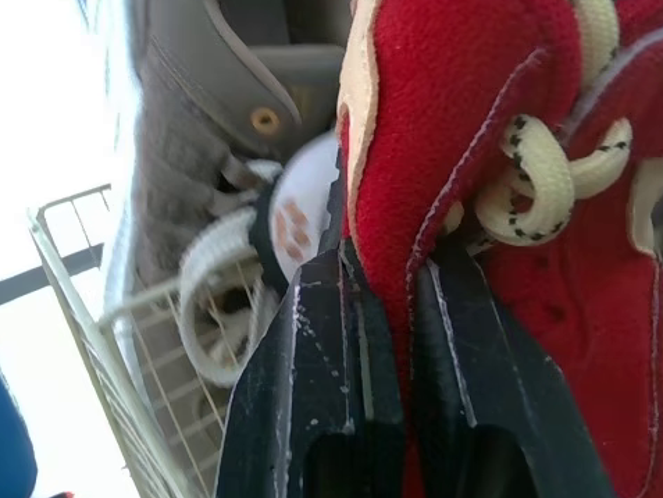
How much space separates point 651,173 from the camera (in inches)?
3.63

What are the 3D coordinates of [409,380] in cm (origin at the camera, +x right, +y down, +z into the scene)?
(1.0, 1.7, 7.2)

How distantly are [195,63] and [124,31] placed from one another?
25 millimetres

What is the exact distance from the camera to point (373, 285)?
75mm

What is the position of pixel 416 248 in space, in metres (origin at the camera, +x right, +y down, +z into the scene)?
(0.012, 0.000, 0.075)

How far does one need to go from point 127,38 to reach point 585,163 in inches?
5.59

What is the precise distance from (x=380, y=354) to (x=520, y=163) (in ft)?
0.099

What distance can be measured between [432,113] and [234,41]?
11.3 cm

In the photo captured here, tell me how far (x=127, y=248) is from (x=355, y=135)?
0.128 metres

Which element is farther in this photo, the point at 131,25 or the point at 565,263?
the point at 131,25

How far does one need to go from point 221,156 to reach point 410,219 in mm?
114

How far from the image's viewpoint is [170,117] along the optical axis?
0.556 feet

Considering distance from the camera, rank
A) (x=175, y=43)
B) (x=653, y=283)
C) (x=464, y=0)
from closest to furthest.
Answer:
(x=464, y=0), (x=653, y=283), (x=175, y=43)

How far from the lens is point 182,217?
0.586 ft

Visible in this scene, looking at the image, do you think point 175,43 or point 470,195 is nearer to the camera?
point 470,195

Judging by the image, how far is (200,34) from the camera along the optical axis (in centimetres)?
16.2

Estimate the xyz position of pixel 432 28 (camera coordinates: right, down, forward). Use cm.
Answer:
(1.3, -2.8, 6.8)

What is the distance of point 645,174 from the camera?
92 mm

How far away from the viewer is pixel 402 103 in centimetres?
7.2

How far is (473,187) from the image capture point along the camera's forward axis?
7.6cm

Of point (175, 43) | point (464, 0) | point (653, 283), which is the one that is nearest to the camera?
point (464, 0)

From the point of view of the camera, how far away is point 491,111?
0.227 feet

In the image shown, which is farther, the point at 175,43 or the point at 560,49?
the point at 175,43
